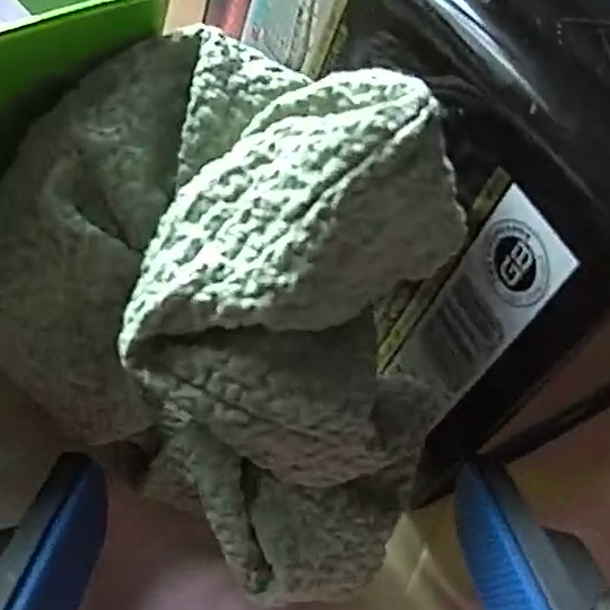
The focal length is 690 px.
If the green cloth seen at (188, 244) is the target, which direction of camera turn would worsen the aim, right or left?
Answer:
Right.
Right or left: which direction should I push the green cloth seen at (188, 244) to widen its gap from the photo's centre line?
Answer:
Left.
